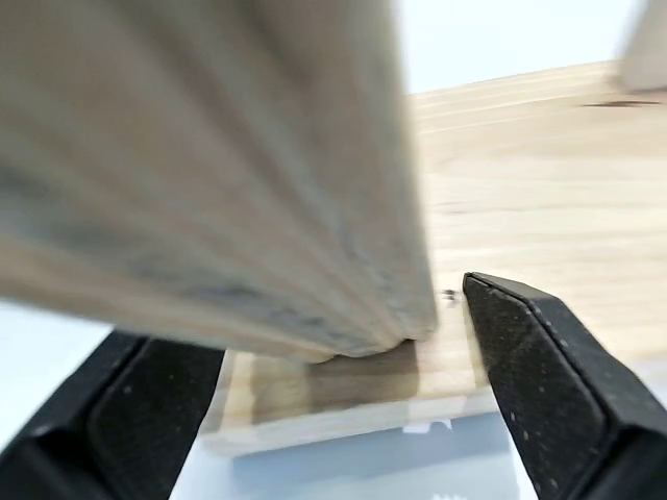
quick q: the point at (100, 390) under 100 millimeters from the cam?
Yes.
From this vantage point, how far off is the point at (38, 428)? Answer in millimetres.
53
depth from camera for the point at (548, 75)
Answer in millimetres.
184
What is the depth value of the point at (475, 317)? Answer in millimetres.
96
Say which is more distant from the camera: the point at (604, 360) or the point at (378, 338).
point at (378, 338)
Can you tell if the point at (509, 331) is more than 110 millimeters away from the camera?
No.
